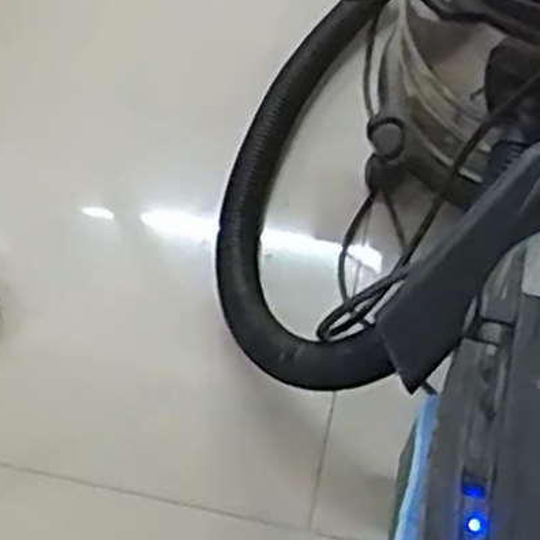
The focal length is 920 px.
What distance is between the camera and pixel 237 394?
87.2cm

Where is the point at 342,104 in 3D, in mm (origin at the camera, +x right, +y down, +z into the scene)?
(77, -176, 963)

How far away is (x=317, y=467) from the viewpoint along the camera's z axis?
2.699ft

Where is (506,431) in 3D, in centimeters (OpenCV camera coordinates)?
(9.5, 6.4, 37.1)

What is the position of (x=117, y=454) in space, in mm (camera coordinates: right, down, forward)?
(-138, 166, 849)

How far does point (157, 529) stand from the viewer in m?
0.81

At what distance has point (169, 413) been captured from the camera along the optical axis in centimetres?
87.0

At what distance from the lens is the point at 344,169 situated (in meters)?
0.97

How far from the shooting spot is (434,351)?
1.852 feet

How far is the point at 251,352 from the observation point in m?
0.77

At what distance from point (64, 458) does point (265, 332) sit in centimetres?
22.9

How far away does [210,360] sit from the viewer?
0.89m

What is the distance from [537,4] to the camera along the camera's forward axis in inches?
22.74
